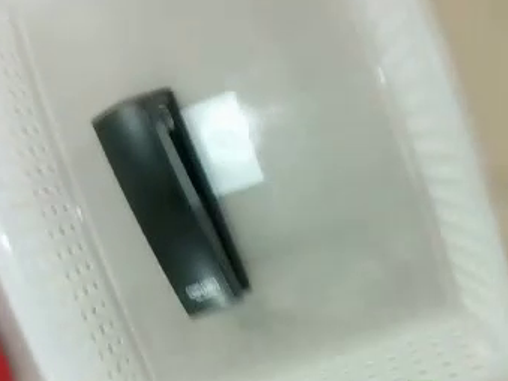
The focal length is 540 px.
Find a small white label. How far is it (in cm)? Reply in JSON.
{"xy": [227, 140], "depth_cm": 28.9}
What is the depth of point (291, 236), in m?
0.294
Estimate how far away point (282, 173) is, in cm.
28.9
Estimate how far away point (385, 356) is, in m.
0.275
